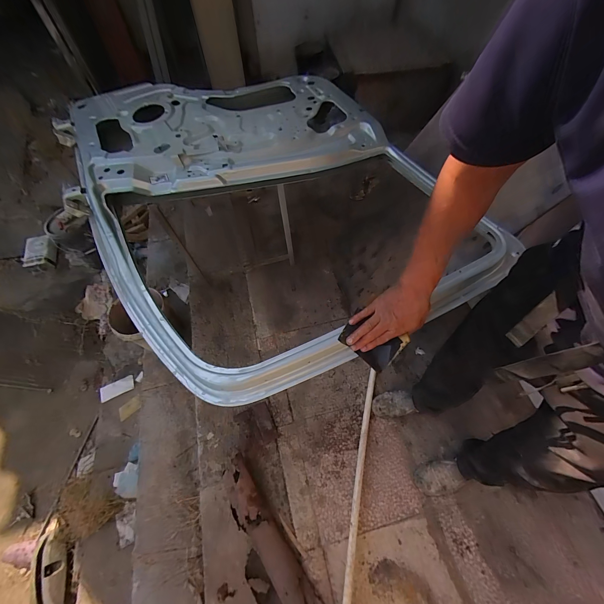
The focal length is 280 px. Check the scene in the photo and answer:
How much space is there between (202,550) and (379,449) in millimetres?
713

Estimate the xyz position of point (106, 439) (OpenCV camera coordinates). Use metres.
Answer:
(-0.992, 0.700, 1.437)

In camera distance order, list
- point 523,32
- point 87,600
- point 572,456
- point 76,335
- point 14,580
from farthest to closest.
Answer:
1. point 76,335
2. point 14,580
3. point 87,600
4. point 572,456
5. point 523,32

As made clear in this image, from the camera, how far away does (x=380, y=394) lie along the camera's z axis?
117.3cm

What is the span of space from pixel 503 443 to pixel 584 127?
76.6 centimetres

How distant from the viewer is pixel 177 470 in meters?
1.208

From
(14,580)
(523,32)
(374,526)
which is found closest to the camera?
(523,32)

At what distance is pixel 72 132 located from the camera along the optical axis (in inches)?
46.39

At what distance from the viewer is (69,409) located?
1.632 meters

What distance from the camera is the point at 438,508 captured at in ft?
3.269

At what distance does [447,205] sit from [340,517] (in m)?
1.062

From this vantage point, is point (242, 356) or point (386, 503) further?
point (242, 356)

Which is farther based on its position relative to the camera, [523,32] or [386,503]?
[386,503]

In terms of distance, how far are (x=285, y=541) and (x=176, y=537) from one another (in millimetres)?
439

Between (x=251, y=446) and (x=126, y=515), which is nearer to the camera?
(x=251, y=446)

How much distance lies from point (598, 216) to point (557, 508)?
128.7cm

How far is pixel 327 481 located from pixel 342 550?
0.199 metres

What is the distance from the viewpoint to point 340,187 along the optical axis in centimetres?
180.3

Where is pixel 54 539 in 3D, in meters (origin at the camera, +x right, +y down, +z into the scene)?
(-1.107, 1.065, 1.264)

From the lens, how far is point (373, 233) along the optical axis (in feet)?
4.517

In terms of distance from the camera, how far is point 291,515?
99.2cm

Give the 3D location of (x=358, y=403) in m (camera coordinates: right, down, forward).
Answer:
(0.237, 0.426, 1.186)

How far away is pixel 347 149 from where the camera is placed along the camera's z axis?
3.208ft
